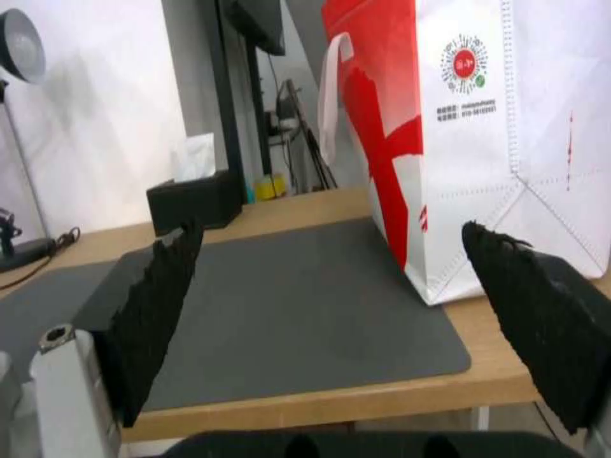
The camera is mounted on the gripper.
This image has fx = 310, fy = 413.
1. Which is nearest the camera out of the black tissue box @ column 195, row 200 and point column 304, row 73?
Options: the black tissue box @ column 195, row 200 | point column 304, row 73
the black tissue box @ column 195, row 200
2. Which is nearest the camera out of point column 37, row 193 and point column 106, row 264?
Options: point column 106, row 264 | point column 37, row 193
point column 106, row 264
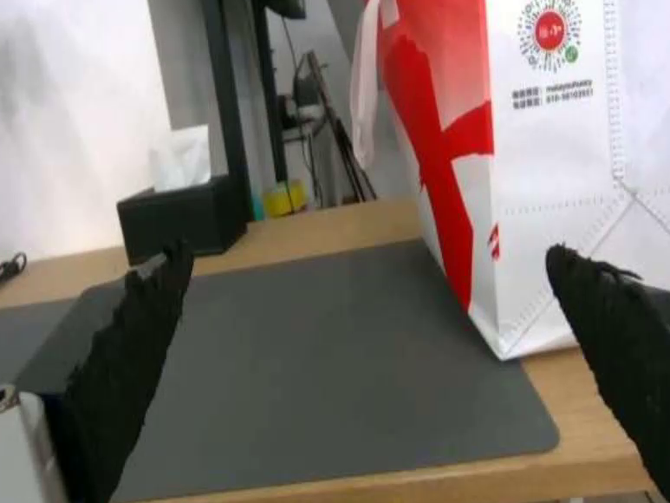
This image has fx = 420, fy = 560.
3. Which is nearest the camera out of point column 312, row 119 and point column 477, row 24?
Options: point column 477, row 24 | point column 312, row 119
point column 477, row 24
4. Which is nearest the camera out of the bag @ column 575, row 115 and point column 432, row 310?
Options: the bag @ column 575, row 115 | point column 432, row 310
the bag @ column 575, row 115
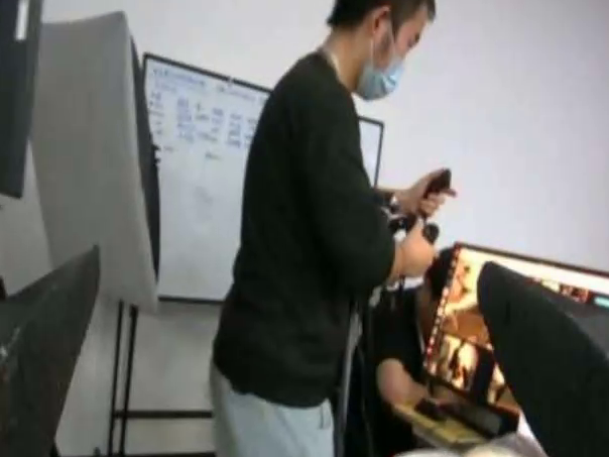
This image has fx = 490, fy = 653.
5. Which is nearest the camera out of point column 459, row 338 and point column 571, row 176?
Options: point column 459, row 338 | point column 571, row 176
point column 459, row 338
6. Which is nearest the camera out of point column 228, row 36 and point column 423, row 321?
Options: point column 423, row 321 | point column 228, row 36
point column 423, row 321
